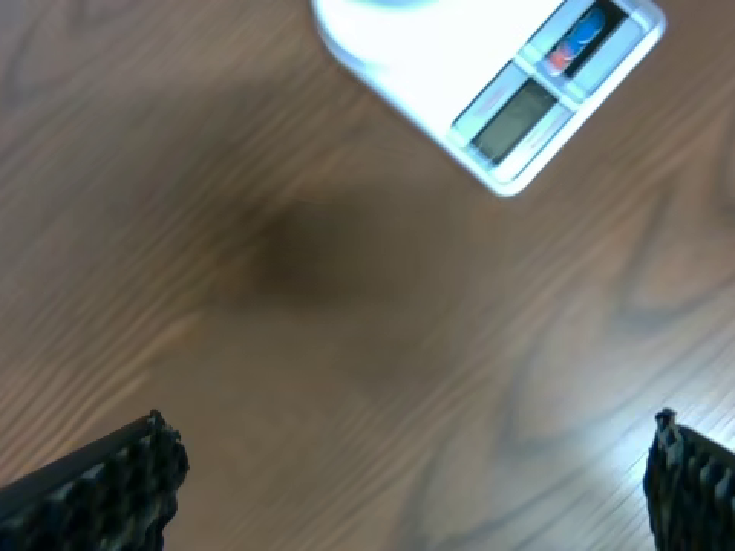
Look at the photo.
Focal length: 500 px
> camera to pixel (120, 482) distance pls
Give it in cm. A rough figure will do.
Approximately 8 centimetres
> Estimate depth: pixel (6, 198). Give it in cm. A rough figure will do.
Approximately 42 centimetres
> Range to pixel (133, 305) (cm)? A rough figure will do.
Approximately 39 centimetres
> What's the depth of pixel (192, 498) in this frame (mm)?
Approximately 355 millimetres
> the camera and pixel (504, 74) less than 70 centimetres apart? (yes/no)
Yes
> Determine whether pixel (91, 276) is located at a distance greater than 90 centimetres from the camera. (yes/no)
No
